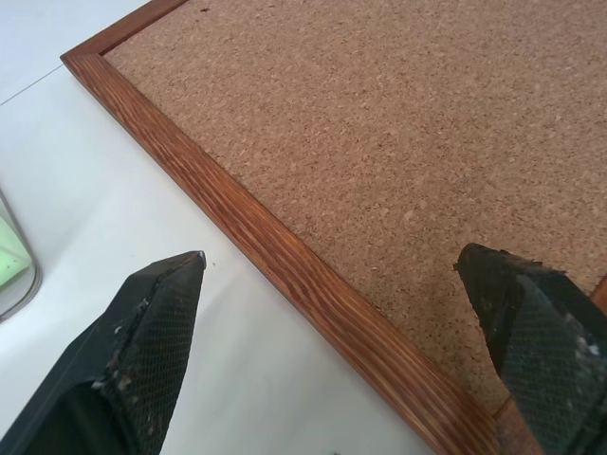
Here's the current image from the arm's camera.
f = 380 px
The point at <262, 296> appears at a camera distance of 5 in.
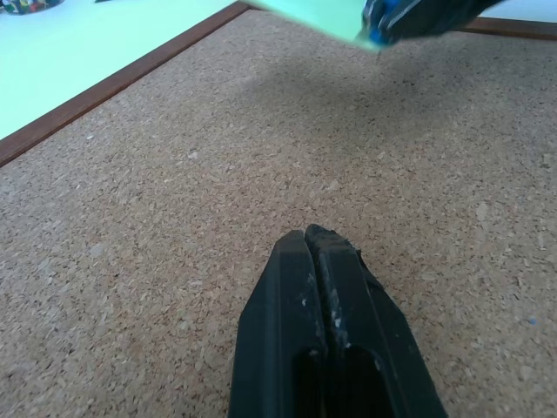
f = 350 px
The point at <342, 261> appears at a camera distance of 3 in.
